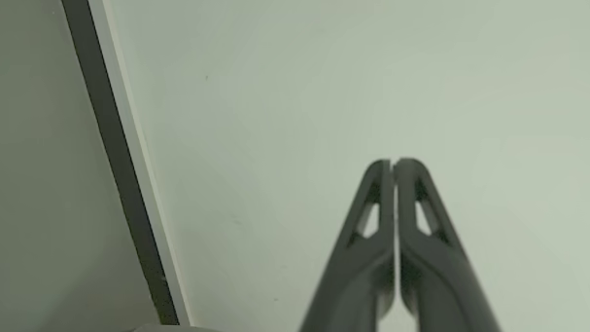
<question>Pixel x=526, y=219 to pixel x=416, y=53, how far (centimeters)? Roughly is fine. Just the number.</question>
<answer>37</answer>
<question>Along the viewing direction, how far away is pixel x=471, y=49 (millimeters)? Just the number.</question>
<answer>657</answer>
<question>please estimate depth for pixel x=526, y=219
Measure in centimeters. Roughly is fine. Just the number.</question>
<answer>79</answer>
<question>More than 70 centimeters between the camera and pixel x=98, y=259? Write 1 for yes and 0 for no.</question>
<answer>1</answer>
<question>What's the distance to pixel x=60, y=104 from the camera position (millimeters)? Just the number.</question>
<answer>767</answer>
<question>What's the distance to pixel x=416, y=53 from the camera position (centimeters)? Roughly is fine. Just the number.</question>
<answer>68</answer>
